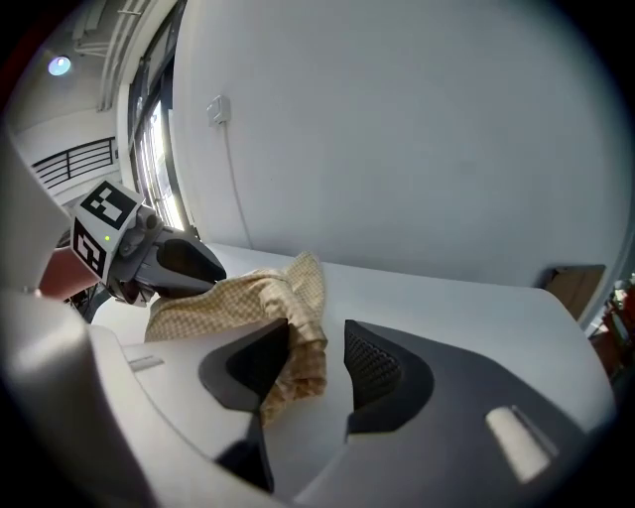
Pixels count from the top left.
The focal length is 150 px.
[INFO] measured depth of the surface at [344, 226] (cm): 37.2
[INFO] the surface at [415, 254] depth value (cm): 32.7
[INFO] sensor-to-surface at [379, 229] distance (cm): 34.0
